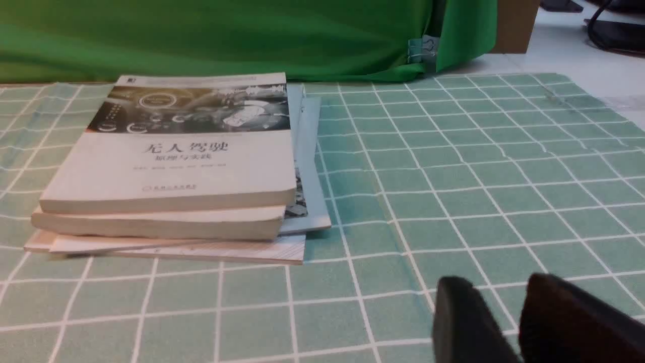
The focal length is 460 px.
Prompt: Which is nearer to us in this shot, the surface at (113, 154) or the surface at (310, 345)?
Response: The surface at (310, 345)

Prompt: Need depth of the surface at (161, 102) from the camera.
Response: Roughly 0.413 metres

Prompt: In this photo, does the surface at (485, 140) lie less than 0.22 metres from the point the shot was taken from? Answer yes or no.
Response: No

